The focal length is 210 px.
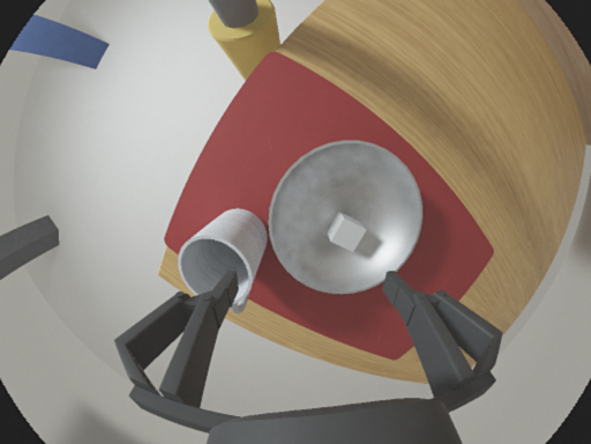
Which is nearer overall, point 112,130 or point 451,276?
point 451,276

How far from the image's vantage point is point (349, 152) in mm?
206

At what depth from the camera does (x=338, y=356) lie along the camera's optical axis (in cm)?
33.8

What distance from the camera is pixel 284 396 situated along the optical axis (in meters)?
1.775

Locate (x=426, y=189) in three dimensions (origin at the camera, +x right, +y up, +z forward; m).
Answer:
(0.180, 0.045, 0.244)

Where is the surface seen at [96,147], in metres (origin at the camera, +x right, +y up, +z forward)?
(-1.571, 0.588, 1.023)

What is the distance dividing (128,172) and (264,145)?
1437mm

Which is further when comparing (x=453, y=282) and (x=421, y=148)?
(x=453, y=282)

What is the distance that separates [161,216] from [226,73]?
986 mm

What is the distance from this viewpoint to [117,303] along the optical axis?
1456 mm

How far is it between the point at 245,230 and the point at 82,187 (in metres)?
2.055

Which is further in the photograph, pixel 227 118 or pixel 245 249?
pixel 227 118

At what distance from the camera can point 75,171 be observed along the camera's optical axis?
1.070 m

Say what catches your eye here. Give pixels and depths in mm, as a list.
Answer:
- block [346,231]: 226 mm
- mug [222,258]: 259 mm
- bowl [356,194]: 244 mm

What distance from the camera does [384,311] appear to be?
0.303 meters

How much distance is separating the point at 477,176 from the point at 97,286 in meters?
2.768

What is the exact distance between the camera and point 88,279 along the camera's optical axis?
1.399 m

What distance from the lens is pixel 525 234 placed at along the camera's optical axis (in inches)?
10.30
